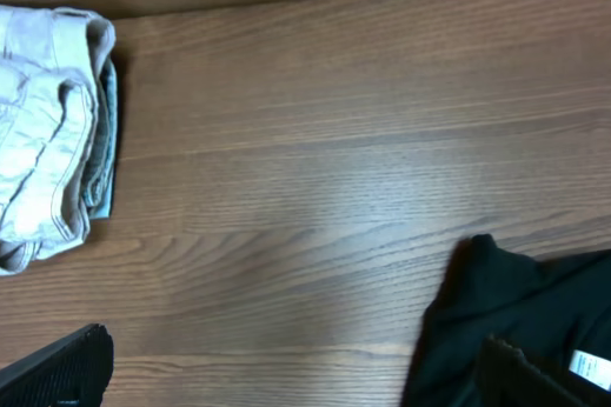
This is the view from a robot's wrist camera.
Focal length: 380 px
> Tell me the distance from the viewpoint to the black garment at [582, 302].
35.7 cm.
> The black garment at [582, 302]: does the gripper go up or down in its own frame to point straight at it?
Down.
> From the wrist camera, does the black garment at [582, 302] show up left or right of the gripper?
Right.
